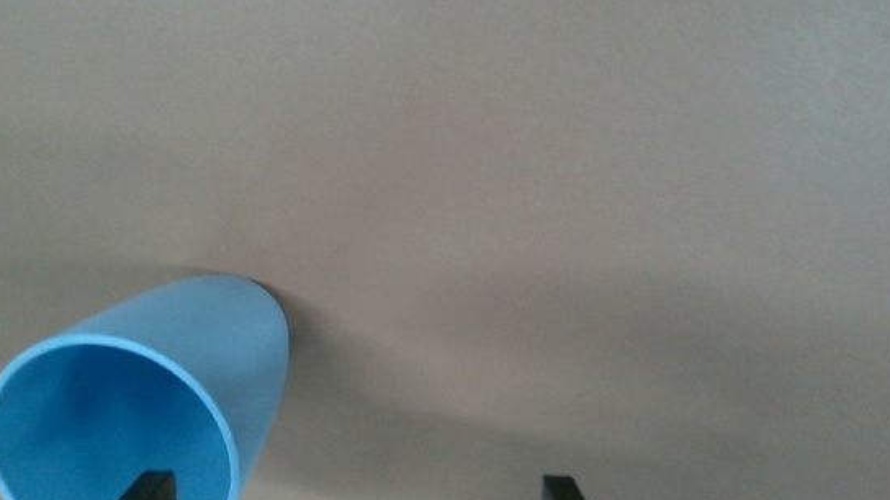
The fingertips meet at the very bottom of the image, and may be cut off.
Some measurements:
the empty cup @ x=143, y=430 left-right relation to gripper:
left
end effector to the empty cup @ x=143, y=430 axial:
7.7 cm
